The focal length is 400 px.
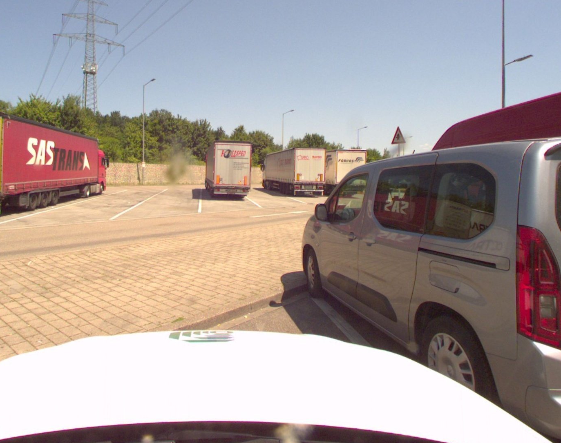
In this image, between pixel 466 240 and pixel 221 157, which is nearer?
pixel 466 240

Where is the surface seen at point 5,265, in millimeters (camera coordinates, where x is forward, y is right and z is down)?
(5705, -4419, 738)

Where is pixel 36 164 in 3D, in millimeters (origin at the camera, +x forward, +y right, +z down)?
(15991, -11049, -2481)

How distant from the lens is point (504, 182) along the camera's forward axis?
2501 mm

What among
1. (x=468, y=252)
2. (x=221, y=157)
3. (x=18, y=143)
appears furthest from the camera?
(x=221, y=157)

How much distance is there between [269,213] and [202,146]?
4242 cm

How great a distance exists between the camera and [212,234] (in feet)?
32.4

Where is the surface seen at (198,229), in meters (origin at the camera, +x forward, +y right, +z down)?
(11.80, -2.52, 0.25)

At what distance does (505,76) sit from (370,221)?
25.8 m

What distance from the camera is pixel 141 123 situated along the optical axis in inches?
2021

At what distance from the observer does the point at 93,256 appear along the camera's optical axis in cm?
672

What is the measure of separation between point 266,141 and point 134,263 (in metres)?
66.3

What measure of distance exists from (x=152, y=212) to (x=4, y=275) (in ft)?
42.7

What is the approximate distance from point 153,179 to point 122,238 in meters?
40.1

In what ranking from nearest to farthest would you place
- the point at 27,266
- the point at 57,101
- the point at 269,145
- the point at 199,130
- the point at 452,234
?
the point at 452,234 < the point at 27,266 < the point at 57,101 < the point at 199,130 < the point at 269,145

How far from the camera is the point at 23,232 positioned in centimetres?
1061

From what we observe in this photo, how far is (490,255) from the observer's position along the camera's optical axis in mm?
2572

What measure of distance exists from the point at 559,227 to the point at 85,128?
47689 millimetres

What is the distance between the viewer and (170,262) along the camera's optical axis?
650 centimetres

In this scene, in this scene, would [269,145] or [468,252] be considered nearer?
[468,252]

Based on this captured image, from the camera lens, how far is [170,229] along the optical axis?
1154 centimetres

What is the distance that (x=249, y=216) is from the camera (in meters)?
16.8

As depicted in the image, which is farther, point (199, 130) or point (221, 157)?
point (199, 130)
